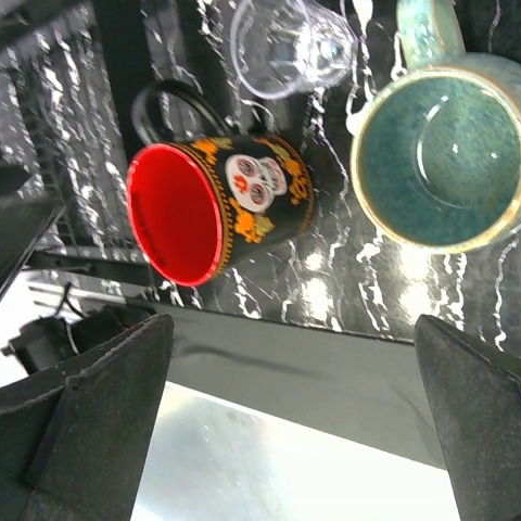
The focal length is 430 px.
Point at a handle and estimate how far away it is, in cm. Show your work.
Position in the image: (427, 22)
Endpoints: (400, 36), (457, 22)
Size in the image = sqrt((457 - 400)^2 + (36 - 22)^2) = 59 px
Real size ≈ 3.1 cm
Distance from the camera = focal length * real size / size in the image = 430 * 3.1 / 59 = 22.6 cm
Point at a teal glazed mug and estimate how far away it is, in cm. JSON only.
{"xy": [458, 151], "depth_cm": 27.7}
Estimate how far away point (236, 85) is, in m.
0.373
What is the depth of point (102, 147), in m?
0.521
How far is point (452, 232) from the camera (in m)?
0.243
